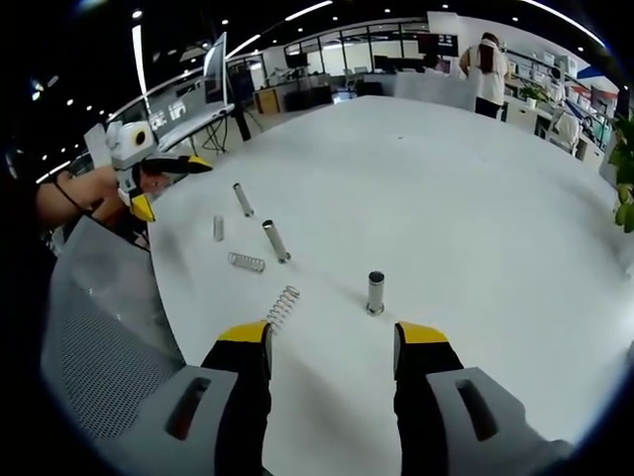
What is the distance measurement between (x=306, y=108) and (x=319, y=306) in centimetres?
518.2

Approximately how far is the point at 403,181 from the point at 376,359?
0.894 ft

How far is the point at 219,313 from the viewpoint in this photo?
0.204 m

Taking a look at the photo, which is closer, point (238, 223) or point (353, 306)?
point (353, 306)

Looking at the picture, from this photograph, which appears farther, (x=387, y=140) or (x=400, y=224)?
(x=387, y=140)

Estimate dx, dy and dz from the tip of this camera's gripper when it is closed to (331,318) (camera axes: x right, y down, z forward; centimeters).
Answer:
(0.1, 1.6, 6.0)

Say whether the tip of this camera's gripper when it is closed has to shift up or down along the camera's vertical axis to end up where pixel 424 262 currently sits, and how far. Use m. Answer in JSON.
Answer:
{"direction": "up", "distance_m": 0.032}

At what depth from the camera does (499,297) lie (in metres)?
0.157

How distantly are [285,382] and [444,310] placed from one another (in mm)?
158

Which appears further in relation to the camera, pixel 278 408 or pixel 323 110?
pixel 323 110

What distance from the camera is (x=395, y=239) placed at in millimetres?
240

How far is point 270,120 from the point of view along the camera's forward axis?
153.73 inches

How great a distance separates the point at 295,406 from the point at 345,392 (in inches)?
1.70

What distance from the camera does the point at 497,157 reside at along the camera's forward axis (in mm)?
362

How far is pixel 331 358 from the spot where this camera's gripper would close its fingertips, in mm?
54

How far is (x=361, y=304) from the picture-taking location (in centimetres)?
19.1

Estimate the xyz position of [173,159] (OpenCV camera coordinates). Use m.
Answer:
(-0.256, -0.128, 0.269)

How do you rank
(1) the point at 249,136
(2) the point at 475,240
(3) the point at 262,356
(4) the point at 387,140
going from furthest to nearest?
1. (1) the point at 249,136
2. (4) the point at 387,140
3. (2) the point at 475,240
4. (3) the point at 262,356

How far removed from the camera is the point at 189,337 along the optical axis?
184 millimetres

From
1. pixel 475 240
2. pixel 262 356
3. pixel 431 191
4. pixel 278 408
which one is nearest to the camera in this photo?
pixel 262 356

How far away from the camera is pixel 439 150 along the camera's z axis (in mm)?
398

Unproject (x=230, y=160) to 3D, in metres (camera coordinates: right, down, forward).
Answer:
(-0.286, -0.225, 0.556)

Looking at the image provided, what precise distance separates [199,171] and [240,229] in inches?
5.20

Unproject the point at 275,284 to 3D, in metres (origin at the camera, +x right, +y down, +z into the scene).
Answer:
(-0.055, 0.054, 0.223)

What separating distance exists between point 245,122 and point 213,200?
0.508 meters

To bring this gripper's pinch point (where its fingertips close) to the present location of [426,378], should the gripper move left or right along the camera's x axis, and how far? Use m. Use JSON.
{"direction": "right", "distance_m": 0.031}

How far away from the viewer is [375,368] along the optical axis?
14.5 cm
